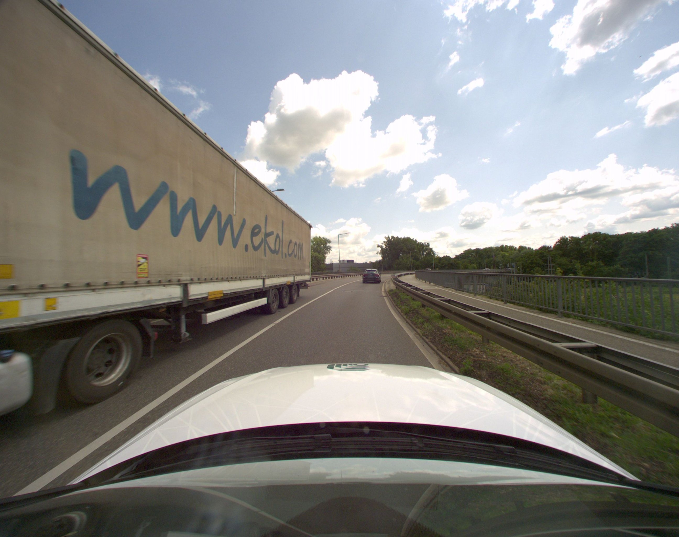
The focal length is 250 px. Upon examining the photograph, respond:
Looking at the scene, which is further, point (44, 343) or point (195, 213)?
point (195, 213)

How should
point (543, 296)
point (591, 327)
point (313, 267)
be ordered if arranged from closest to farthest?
point (591, 327) → point (543, 296) → point (313, 267)

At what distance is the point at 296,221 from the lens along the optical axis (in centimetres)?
1143

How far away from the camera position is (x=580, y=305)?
5.67 m

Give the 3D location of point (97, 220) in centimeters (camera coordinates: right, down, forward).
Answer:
(-279, -52, 287)

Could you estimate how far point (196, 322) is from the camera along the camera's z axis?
17.2 ft

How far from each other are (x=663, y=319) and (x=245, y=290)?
835 centimetres

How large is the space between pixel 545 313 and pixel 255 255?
782cm

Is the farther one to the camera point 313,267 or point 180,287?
point 313,267

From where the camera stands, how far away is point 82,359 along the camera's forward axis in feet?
8.69

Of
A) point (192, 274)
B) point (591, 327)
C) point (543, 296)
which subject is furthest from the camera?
point (543, 296)

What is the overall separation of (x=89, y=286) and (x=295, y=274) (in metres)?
8.23

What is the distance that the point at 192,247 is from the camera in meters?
4.42

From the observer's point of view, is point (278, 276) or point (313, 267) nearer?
point (278, 276)

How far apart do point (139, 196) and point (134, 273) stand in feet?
3.38

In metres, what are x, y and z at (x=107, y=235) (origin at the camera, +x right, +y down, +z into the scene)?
(-2.77, -0.36, 2.97)

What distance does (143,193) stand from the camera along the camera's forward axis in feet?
11.5

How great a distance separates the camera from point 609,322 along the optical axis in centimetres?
508

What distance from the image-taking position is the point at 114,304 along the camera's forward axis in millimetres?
3028

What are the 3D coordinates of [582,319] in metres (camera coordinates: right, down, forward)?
(5.45, 1.18, 5.81)

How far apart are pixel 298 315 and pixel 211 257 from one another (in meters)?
4.28

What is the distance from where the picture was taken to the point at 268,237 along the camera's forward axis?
8007 mm

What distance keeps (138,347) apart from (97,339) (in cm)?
49
